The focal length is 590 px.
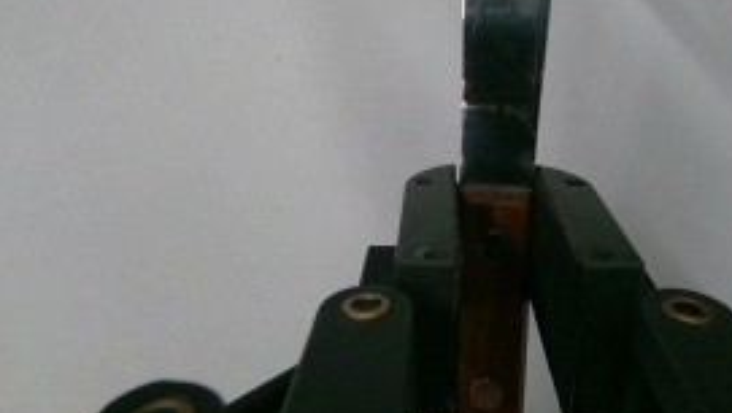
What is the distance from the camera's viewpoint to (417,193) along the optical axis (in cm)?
8.9

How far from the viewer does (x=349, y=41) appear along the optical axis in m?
0.180

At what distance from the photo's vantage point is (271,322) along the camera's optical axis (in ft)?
0.528

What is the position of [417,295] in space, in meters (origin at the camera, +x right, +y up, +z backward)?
(0.006, -0.011, -0.071)

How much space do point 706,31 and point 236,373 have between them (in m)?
0.161

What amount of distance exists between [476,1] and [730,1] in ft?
0.408

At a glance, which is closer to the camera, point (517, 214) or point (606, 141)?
point (517, 214)

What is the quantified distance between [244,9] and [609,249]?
0.156 metres

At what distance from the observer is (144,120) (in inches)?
7.37

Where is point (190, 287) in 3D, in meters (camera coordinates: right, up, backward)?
(-0.047, -0.022, -0.168)

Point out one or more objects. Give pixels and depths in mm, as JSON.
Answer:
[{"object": "brown handle", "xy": [490, 360], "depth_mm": 88}, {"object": "blade", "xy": [511, 9], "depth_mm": 78}]

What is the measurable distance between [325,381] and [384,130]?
118 millimetres

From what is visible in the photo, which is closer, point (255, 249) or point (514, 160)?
point (514, 160)

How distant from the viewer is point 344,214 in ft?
0.540

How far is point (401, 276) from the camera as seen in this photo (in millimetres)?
71

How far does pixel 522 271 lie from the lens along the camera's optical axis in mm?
88

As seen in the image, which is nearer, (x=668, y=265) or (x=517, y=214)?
(x=517, y=214)

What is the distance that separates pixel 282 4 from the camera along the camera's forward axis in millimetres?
189
